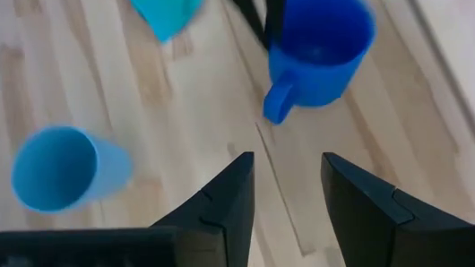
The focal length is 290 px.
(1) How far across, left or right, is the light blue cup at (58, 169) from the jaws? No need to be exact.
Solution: Best guess: 23 centimeters to the left.
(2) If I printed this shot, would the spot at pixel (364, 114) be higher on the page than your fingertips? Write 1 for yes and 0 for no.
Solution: 1.
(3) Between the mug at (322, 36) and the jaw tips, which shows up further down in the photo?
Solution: In the photo, the jaw tips appear further down.
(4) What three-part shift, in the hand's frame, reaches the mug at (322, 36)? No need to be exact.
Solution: 4 centimeters to the right, 3 centimeters up and 19 centimeters forward in the gripper frame.
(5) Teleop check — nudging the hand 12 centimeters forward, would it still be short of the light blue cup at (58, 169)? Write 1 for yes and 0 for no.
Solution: 1
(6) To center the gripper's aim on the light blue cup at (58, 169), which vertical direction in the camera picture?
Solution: Direction: down.
